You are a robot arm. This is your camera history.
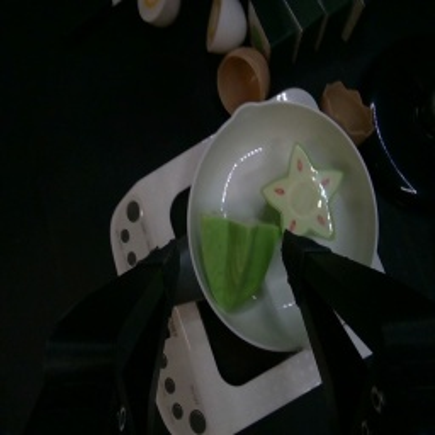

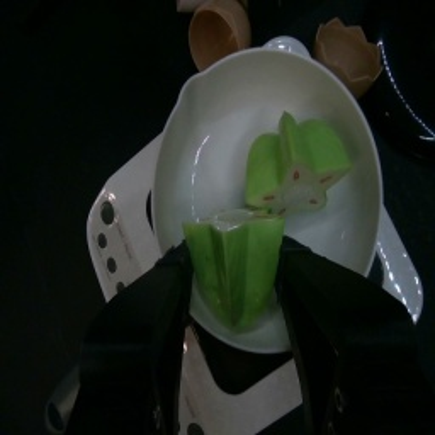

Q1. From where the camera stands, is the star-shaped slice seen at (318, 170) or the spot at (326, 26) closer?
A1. the star-shaped slice seen at (318, 170)

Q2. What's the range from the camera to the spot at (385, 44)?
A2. 17.1 centimeters

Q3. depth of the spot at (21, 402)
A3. 21.0 centimeters

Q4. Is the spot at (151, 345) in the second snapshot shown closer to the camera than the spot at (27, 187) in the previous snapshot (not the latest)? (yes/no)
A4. yes

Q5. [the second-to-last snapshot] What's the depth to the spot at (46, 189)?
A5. 24.1 centimeters

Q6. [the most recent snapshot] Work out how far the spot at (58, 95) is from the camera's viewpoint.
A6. 22.4 centimeters

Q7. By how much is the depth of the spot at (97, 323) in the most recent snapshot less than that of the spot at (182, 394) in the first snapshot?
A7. 11.0 centimeters

